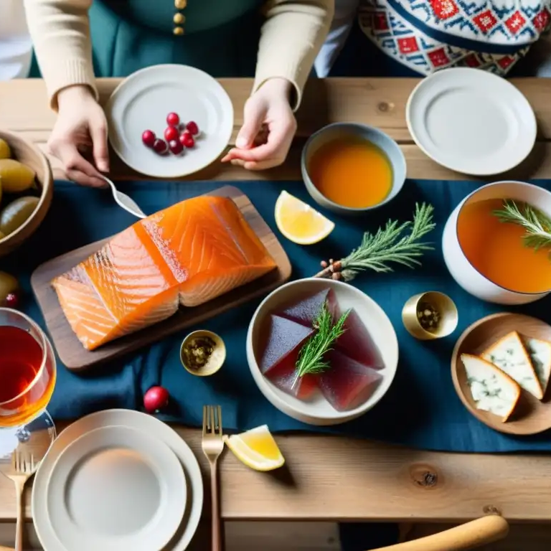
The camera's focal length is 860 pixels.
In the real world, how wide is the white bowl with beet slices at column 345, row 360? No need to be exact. 18 centimeters
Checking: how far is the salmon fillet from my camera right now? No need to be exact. Approximately 109 centimeters.
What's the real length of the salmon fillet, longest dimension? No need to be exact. I'd guess 26 centimeters.
